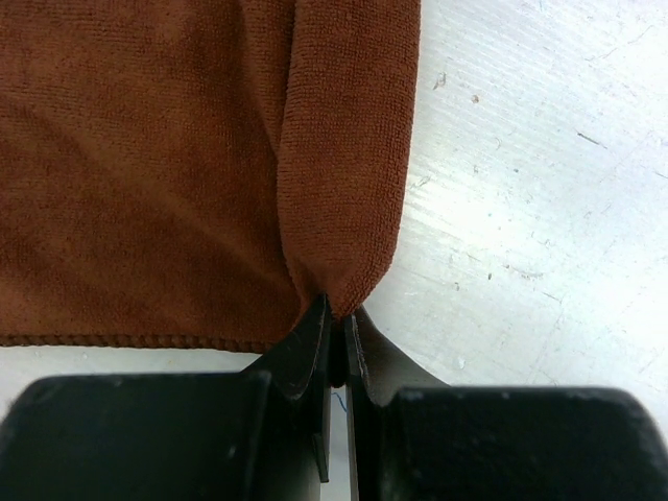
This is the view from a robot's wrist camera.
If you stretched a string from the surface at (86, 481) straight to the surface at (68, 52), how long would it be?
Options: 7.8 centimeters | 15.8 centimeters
15.8 centimeters
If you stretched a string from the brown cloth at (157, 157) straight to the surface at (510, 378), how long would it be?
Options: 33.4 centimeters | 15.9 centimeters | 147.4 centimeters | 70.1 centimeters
15.9 centimeters
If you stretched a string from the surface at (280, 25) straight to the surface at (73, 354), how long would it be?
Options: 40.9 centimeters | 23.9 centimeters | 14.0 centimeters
14.0 centimeters
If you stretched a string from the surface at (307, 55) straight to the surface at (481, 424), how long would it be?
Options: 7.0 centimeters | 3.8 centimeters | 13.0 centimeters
13.0 centimeters
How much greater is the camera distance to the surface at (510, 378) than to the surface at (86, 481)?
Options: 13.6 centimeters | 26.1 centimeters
13.6 centimeters
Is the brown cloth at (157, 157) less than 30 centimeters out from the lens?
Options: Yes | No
Yes
